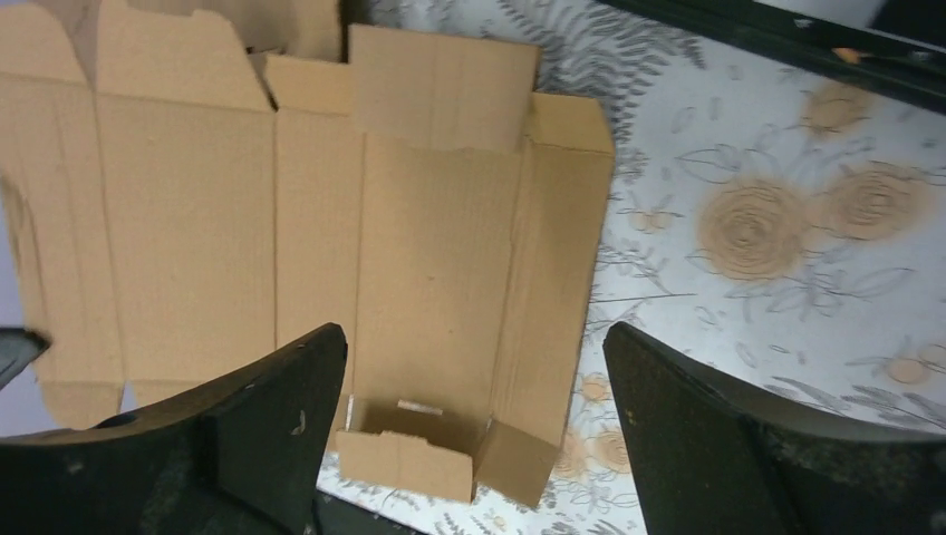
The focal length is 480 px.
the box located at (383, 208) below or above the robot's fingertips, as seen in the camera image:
above
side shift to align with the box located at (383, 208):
left 5 cm
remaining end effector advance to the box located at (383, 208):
12 cm
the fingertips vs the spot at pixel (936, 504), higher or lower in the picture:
higher
